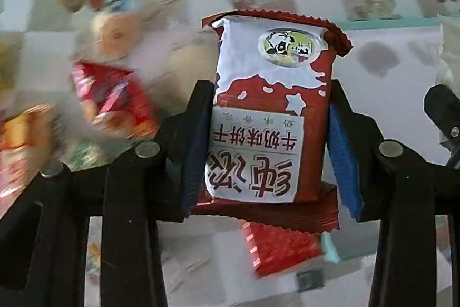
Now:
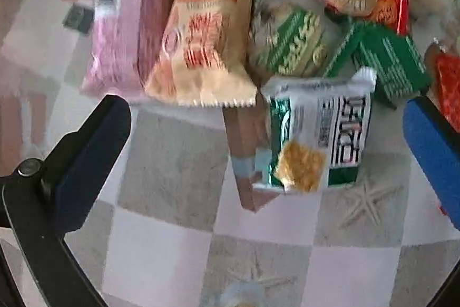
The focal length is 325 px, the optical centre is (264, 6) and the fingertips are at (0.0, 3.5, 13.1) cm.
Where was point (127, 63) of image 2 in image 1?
out of view
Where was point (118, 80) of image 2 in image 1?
out of view
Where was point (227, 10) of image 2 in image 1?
[29, 155]
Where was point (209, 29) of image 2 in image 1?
[19, 173]
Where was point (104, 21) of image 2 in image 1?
out of view
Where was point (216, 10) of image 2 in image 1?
[21, 158]
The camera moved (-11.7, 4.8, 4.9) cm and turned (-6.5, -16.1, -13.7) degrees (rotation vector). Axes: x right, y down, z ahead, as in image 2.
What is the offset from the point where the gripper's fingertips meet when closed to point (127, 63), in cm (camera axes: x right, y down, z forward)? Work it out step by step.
In image 1: out of view, so can't triangulate
Estimated depth ≈ 17.1 cm
Right of the camera ≈ -7.8 cm
Down from the camera ≈ 3.2 cm
From the fingertips = (right, down, depth) - fingertips = (-7.8, 3.2, 17.1) - (0.0, 3.5, 13.1) = (-7.8, -0.3, 4.0) cm
If I closed now, would that point be between the fingertips? no
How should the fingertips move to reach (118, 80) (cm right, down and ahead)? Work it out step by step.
In image 1: out of view, so can't triangulate
Estimated depth ≈ 17.3 cm
Right of the camera ≈ -8.5 cm
Down from the camera ≈ 4.3 cm
From the fingertips = (right, down, depth) - fingertips = (-8.5, 4.3, 17.3) - (0.0, 3.5, 13.1) = (-8.5, 0.8, 4.2) cm
If I closed now, would that point be between the fingertips? no
